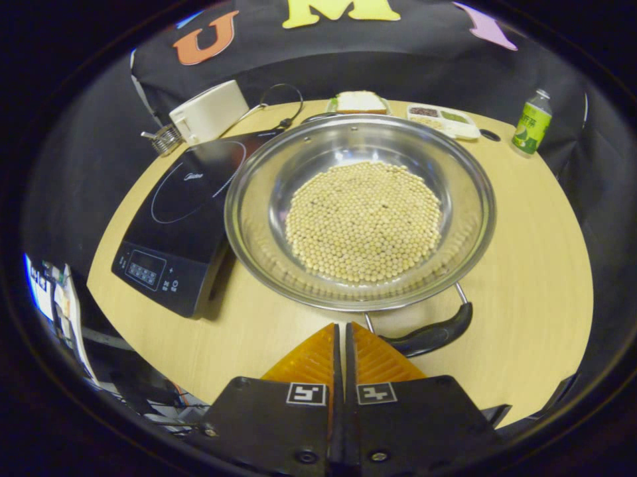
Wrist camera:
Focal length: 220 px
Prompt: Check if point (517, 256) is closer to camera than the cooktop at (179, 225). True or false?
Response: True.

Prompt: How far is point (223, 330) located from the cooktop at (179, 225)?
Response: 162 mm.

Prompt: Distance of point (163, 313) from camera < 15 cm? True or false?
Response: False.

